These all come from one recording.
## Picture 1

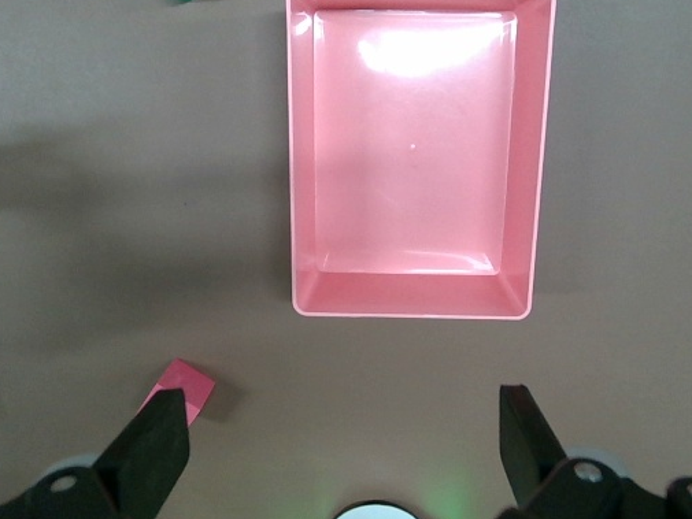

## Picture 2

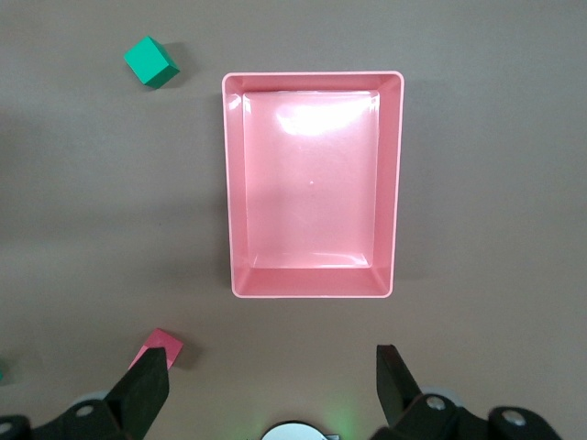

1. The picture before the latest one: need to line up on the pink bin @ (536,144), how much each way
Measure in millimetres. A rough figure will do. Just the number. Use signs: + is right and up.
(+164, +73)
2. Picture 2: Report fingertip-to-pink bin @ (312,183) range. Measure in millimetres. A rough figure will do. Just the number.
446
